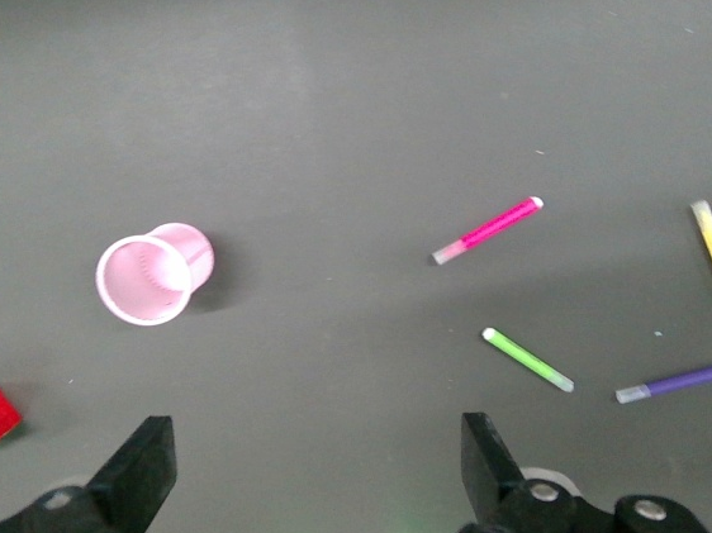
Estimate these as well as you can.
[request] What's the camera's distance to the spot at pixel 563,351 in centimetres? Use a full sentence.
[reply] From the look of it, the spot at pixel 563,351 is 60.3 cm from the camera.
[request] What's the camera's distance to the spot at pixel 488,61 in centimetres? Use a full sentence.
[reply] From the look of it, the spot at pixel 488,61 is 51.7 cm from the camera.
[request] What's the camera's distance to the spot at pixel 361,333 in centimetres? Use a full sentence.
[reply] From the look of it, the spot at pixel 361,333 is 59.1 cm from the camera.
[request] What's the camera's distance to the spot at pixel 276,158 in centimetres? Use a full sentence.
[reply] From the look of it, the spot at pixel 276,158 is 53.8 cm from the camera.
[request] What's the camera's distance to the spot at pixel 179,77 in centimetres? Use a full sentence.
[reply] From the look of it, the spot at pixel 179,77 is 51.4 cm from the camera.
